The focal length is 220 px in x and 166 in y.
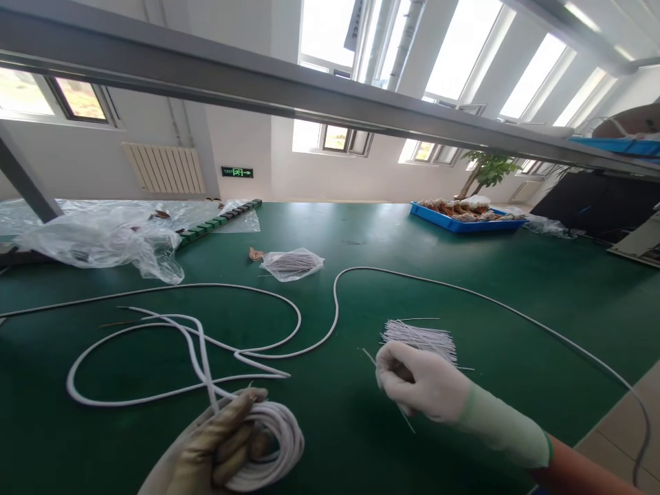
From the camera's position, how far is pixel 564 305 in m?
0.645

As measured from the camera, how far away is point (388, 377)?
24.4cm

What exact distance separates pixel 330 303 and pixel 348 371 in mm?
166

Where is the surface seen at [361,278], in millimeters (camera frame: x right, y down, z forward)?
(82, 105, 555)

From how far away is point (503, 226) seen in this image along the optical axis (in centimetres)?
106.2

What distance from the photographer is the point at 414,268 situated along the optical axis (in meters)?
0.661

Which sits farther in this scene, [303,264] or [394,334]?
[303,264]

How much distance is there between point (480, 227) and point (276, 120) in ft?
7.900

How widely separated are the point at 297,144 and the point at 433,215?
2.328 m

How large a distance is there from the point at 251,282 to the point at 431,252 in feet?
2.143

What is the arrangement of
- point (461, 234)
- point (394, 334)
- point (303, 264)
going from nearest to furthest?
point (394, 334), point (303, 264), point (461, 234)

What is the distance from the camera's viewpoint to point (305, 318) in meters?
0.427

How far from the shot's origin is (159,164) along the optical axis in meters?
2.373

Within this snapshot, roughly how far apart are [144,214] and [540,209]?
6.959 ft

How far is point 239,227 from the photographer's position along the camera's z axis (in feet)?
2.477

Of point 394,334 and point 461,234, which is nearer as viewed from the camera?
point 394,334

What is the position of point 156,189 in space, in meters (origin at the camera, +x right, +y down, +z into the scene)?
(-2.017, -0.894, 2.556)

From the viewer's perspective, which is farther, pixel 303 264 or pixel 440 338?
pixel 303 264

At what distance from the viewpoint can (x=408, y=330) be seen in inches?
16.22

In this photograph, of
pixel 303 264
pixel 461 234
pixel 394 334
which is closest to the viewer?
pixel 394 334

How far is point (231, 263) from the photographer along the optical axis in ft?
1.919

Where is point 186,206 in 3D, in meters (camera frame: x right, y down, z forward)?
(-0.586, -0.225, 0.896)

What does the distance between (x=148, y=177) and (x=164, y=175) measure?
171 mm
